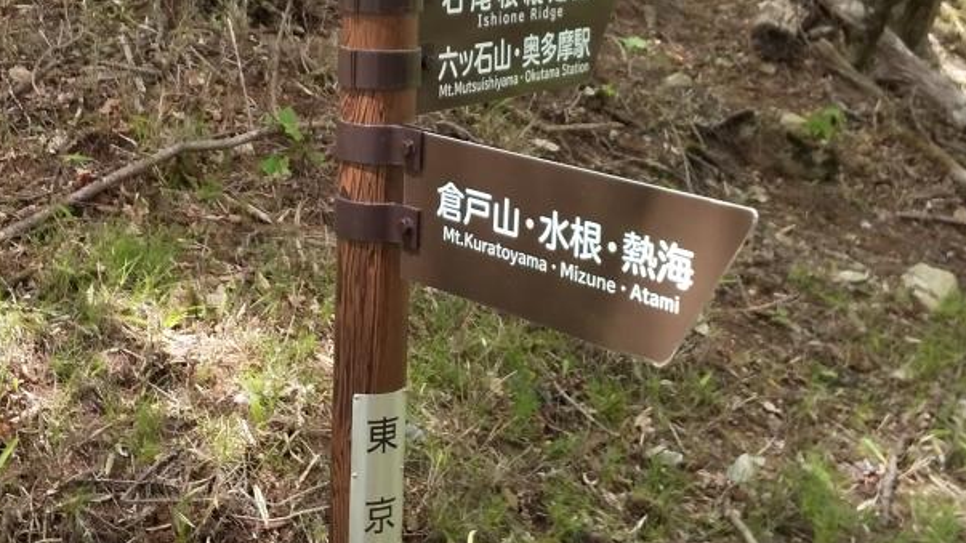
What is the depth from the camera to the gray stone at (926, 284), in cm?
598.0
